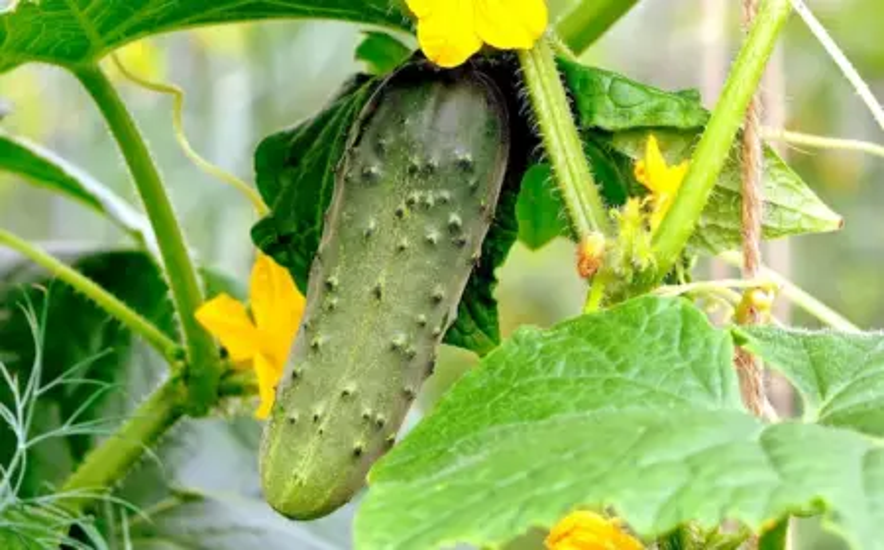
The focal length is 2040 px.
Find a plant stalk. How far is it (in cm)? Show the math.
Pixel: (165, 238)
Edge pixels: (95, 65), (213, 403)
Size in pixels = sqrt((213 - 95)^2 + (403 - 65)^2) = 358 px
Actual size ≈ 9.2 cm
Distance = focal length * actual size / size in pixels = 2040 * 9.2 / 358 = 52.4 cm
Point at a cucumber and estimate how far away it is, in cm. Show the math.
Pixel: (386, 281)
Edge pixels: (295, 517), (464, 69)
Size in pixels = sqrt((464 - 295)^2 + (517 - 69)^2) = 479 px
Actual size ≈ 10.4 cm
Distance = focal length * actual size / size in pixels = 2040 * 10.4 / 479 = 44.3 cm
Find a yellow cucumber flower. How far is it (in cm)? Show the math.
Pixel: (260, 327)
Edge pixels: (256, 415), (262, 254)
Size in pixels = sqrt((262 - 256)^2 + (415 - 254)^2) = 161 px
Actual size ≈ 4.0 cm
Distance = focal length * actual size / size in pixels = 2040 * 4.0 / 161 = 50.7 cm
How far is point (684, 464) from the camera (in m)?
0.343
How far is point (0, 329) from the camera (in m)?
0.568
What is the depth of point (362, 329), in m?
0.437
